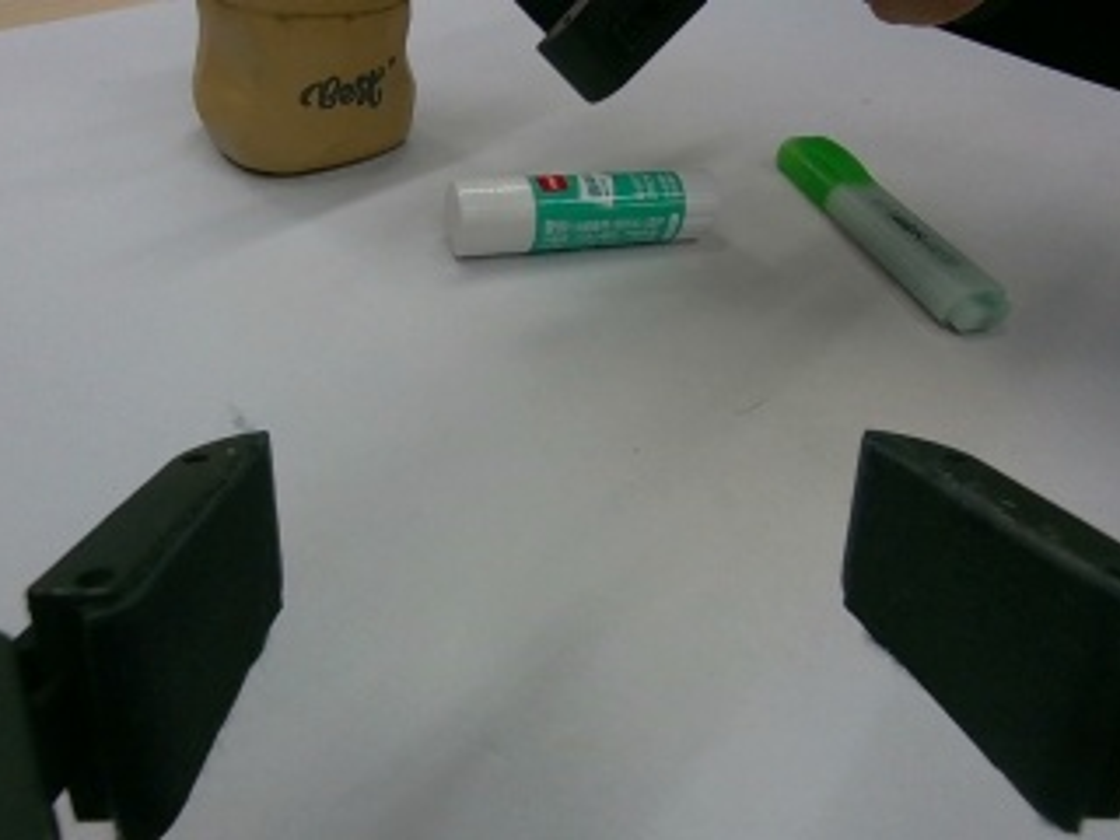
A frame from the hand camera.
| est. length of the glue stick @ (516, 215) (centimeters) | 9.7 |
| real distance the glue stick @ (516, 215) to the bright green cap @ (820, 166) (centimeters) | 14.8 |
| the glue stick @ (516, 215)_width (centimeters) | 2.4 |
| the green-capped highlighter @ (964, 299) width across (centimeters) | 2.4 |
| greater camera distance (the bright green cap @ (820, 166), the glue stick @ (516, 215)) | bright green cap |
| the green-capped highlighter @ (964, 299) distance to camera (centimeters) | 25.9 |
